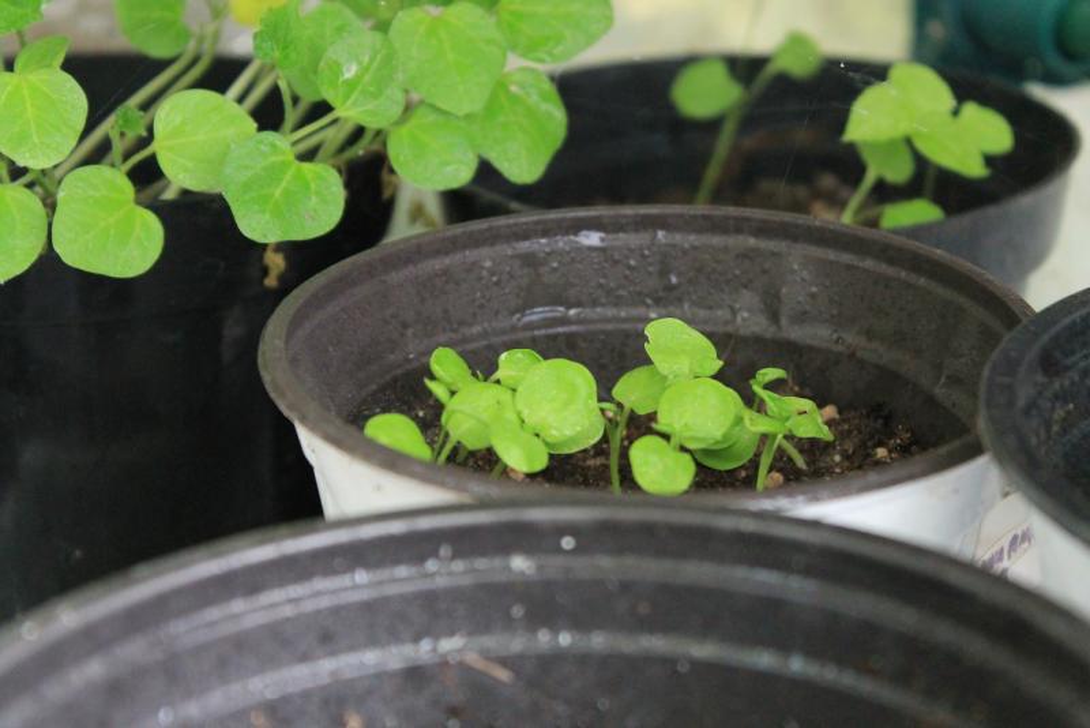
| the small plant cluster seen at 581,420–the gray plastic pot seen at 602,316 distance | 55 mm. |
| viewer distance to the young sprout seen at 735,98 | 594 mm. |
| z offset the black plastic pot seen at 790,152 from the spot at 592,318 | 149 mm. |
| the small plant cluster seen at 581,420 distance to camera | 384 mm. |
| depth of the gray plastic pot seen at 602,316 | 436 mm. |
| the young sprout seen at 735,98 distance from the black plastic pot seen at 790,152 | 24 mm. |
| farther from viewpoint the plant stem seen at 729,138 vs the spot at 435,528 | The plant stem seen at 729,138. |
